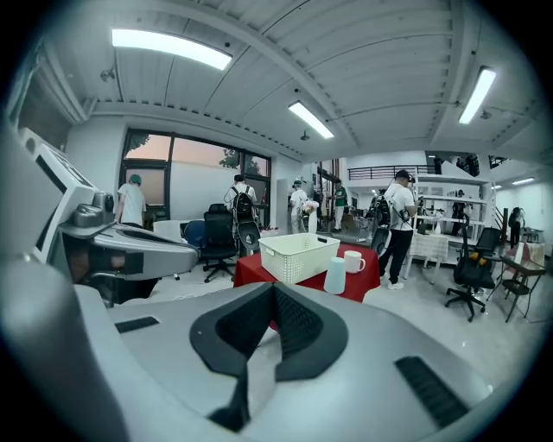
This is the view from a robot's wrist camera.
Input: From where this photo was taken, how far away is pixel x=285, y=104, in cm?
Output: The depth is 183.7 cm.
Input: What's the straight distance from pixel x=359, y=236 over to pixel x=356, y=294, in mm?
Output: Roughly 3887 mm.
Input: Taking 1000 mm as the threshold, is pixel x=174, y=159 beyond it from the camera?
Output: Yes.
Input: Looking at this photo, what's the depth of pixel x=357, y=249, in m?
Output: Maybe 0.902 m.
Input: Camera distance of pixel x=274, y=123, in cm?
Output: Around 247.4 cm.
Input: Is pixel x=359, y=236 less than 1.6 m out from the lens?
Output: No.
